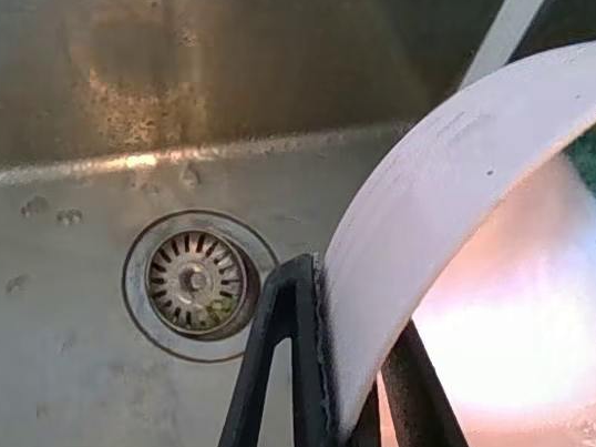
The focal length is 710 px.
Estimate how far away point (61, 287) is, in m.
0.503
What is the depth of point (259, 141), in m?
0.561
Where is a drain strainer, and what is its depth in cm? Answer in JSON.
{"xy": [202, 261], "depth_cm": 53.5}
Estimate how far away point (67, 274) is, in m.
0.507
